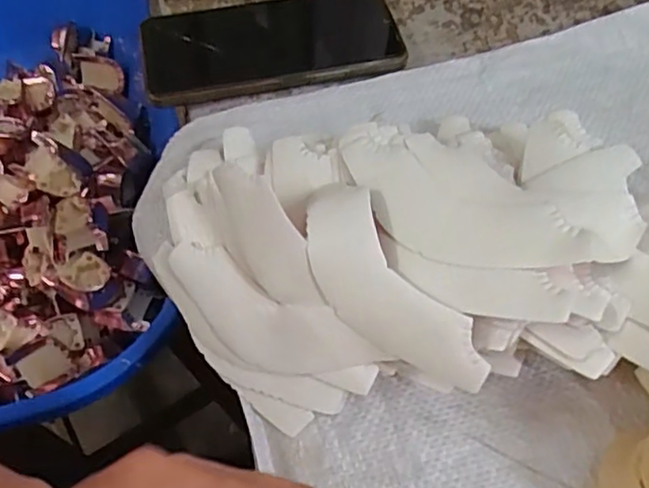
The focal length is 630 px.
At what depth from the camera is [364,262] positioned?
0.263 meters

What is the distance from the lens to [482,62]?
0.401m

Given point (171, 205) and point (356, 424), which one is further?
point (171, 205)

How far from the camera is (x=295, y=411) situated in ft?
0.922

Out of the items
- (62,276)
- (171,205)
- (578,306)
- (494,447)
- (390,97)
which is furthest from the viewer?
(62,276)

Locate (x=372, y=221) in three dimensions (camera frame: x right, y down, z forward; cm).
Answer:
(2.0, -1.0, 26.8)

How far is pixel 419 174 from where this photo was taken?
0.287 m

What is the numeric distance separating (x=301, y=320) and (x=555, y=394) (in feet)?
0.394

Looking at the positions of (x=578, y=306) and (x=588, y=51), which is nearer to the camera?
(x=578, y=306)

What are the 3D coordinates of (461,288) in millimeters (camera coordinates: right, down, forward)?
(54, 18, 252)

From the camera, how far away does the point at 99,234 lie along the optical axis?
476 mm

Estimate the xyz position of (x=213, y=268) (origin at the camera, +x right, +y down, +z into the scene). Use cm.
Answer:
(-5.3, 1.1, 29.9)

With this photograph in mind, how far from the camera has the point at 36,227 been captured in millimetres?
457

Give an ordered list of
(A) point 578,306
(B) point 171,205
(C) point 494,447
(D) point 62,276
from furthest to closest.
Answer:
(D) point 62,276 → (B) point 171,205 → (C) point 494,447 → (A) point 578,306

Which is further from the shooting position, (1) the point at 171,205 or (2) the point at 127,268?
(2) the point at 127,268

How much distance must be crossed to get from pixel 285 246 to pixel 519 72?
21.4cm

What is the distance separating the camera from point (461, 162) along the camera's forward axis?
290 mm

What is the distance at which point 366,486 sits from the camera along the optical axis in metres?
0.263

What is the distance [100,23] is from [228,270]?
1.780 ft

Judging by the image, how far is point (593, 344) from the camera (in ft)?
0.816

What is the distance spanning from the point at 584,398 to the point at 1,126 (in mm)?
462

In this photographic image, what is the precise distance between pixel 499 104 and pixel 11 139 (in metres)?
0.362

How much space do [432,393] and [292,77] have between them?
0.691 feet
